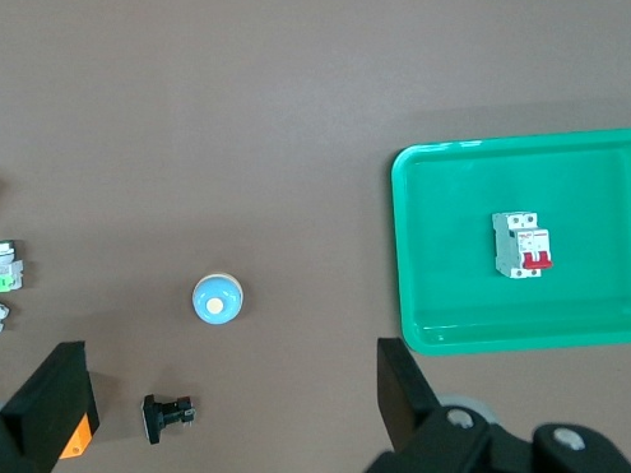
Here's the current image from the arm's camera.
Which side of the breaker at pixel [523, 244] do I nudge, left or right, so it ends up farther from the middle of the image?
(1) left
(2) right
(1) left
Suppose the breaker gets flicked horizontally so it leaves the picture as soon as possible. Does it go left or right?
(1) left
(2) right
(2) right
